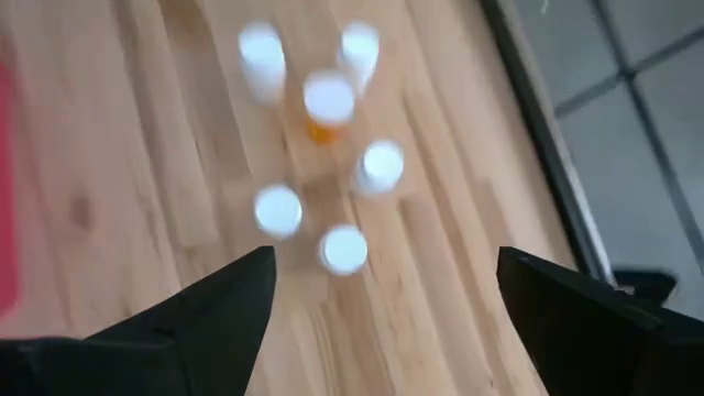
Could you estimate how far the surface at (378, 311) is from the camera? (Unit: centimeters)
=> approximately 35.6 cm
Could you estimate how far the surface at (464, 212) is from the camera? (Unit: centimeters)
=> approximately 39.2 cm
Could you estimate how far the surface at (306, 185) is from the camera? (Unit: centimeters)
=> approximately 36.3 cm
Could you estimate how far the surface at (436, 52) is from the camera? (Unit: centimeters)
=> approximately 41.8 cm
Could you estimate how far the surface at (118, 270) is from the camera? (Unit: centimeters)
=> approximately 31.7 cm
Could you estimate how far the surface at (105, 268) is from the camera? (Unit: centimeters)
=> approximately 31.5 cm
